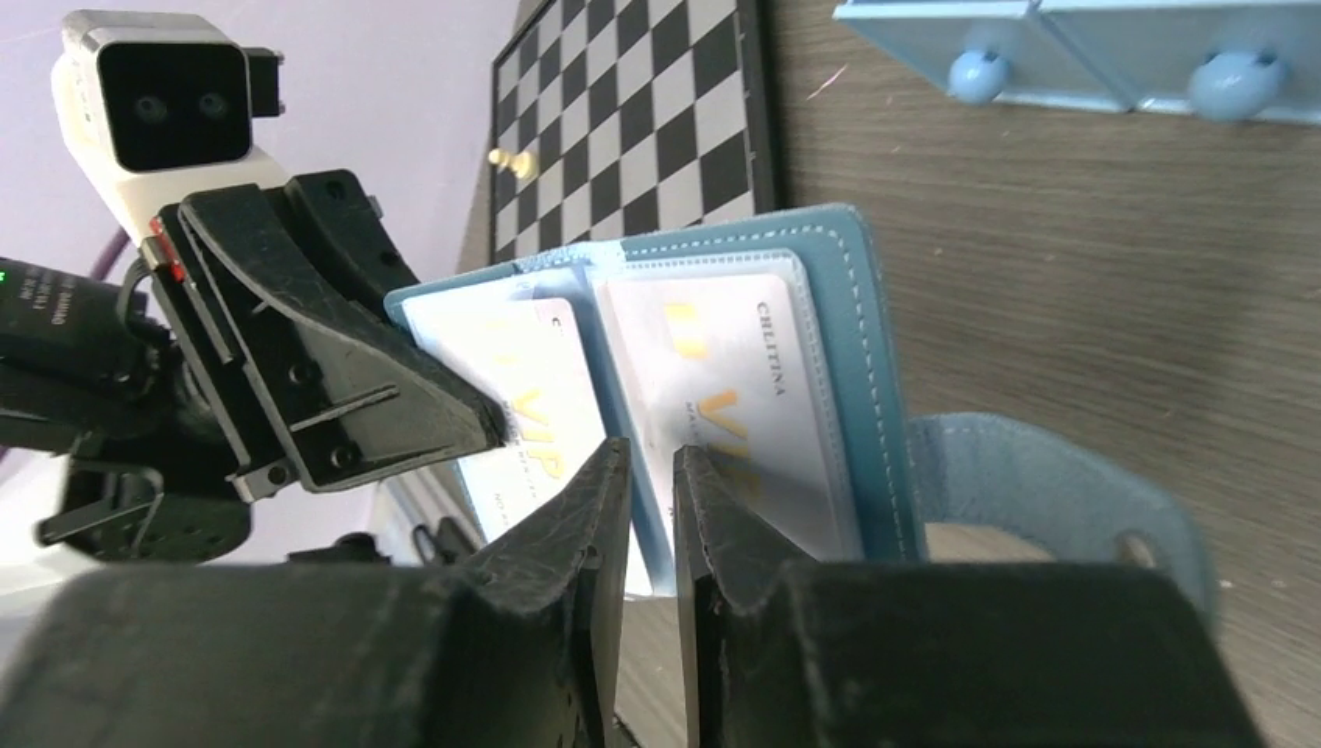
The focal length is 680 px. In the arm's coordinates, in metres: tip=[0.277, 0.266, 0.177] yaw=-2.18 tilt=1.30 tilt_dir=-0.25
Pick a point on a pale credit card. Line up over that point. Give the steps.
Pale credit card: at (708, 354)
Spot straight below the gripper: (997, 490)
Gap right in the image ≈ 0.020 m (measured in the arm's xy plane; from this camera angle, the point appears left of the landing spot)
Gap up in the image ≈ 0.018 m
Image right, in the arm's axes = (cos(yaw), sin(yaw)) = (cos(-2.18), sin(-2.18)) = (-0.572, -0.820)
Image up, in the arm's axes = (-sin(yaw), cos(yaw)) = (0.820, -0.572)
Move = gap right · image right + gap up · image up = 0.020 · (-0.572, -0.820) + 0.018 · (0.820, -0.572) = (0.003, -0.027) m
Target = tip + move = (0.277, 0.266) + (0.003, -0.027) = (0.280, 0.239) m
Length of the move = √(0.003² + (-0.027)²) = 0.027 m
Lined up before moving (within 0.02 m)? 0.027 ≥ 0.02, so no
